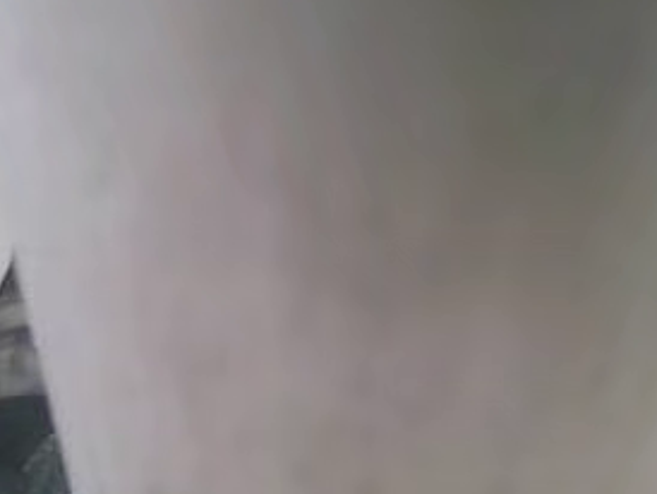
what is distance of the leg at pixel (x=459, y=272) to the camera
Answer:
It's 4.6 centimetres away.
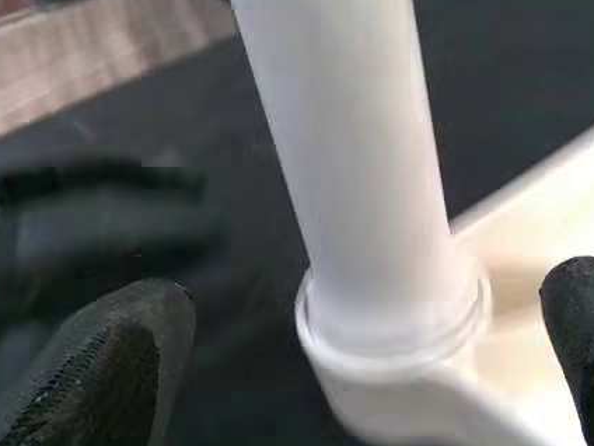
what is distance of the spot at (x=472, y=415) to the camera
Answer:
It's 15.2 centimetres away.
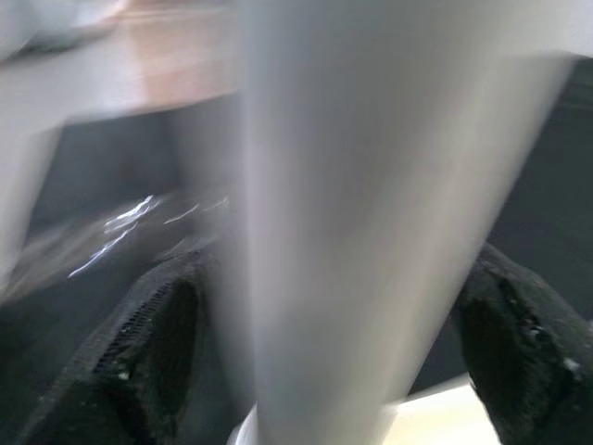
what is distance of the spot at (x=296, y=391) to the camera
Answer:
It's 8.1 centimetres away.
